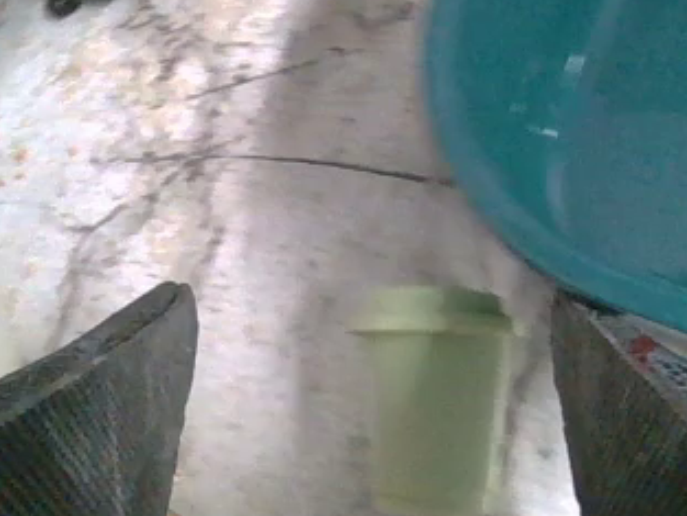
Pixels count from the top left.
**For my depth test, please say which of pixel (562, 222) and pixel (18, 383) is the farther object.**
pixel (562, 222)

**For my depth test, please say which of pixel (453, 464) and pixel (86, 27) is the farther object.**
pixel (86, 27)

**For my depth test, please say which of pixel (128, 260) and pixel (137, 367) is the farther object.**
pixel (128, 260)

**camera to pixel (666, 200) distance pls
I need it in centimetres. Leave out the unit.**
18.5

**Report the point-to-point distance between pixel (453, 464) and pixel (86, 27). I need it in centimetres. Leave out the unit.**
17.8

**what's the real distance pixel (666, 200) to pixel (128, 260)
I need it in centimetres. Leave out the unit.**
13.7

